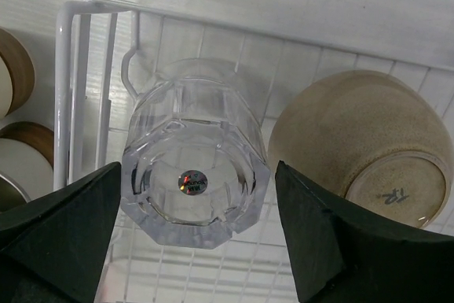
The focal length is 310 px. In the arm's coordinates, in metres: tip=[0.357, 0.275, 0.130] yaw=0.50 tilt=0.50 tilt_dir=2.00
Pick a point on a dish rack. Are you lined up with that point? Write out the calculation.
Dish rack: pixel (112, 43)
Where the gripper would land: (197, 170)
Error right in the picture ≈ -0.064 m
Error up in the picture ≈ 0.049 m
Picture right, in the arm's axes = (cos(yaw), sin(yaw)) = (cos(0.50), sin(0.50)) = (0.878, 0.479)
Picture up, in the arm's axes = (-sin(yaw), cos(yaw)) = (-0.479, 0.878)
Move = error right · picture right + error up · picture up = -0.064 · (0.878, 0.479) + 0.049 · (-0.479, 0.878) = (-0.080, 0.012) m
Target = tip + move = (0.357, 0.275) + (-0.080, 0.012) = (0.277, 0.287) m
Length of the move = √((-0.080)² + 0.012²) = 0.081 m
Lined up (within 0.02 m)? 0.081 ≥ 0.02, so no
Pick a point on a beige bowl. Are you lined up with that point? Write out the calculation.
Beige bowl: pixel (358, 131)
Where the gripper would land: (197, 170)
Error right in the picture ≈ 0.087 m
Error up in the picture ≈ 0.011 m
Picture right, in the arm's axes = (cos(yaw), sin(yaw)) = (cos(0.50), sin(0.50)) = (0.878, 0.479)
Picture up, in the arm's axes = (-sin(yaw), cos(yaw)) = (-0.479, 0.878)
Move = error right · picture right + error up · picture up = 0.087 · (0.878, 0.479) + 0.011 · (-0.479, 0.878) = (0.071, 0.051) m
Target = tip + move = (0.357, 0.275) + (0.071, 0.051) = (0.428, 0.326) m
Length of the move = √(0.071² + 0.051²) = 0.087 m
Lined up (within 0.02 m)? 0.087 ≥ 0.02, so no
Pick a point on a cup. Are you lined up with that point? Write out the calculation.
Cup: pixel (2, 172)
Where the gripper would land: (197, 170)
Error right in the picture ≈ -0.118 m
Error up in the picture ≈ -0.019 m
Picture right, in the arm's axes = (cos(yaw), sin(yaw)) = (cos(0.50), sin(0.50)) = (0.878, 0.479)
Picture up, in the arm's axes = (-sin(yaw), cos(yaw)) = (-0.479, 0.878)
Move = error right · picture right + error up · picture up = -0.118 · (0.878, 0.479) + (-0.019) · (-0.479, 0.878) = (-0.095, -0.073) m
Target = tip + move = (0.357, 0.275) + (-0.095, -0.073) = (0.262, 0.202) m
Length of the move = √((-0.095)² + (-0.073)²) = 0.120 m
Lined up (within 0.02 m)? 0.120 ≥ 0.02, so no
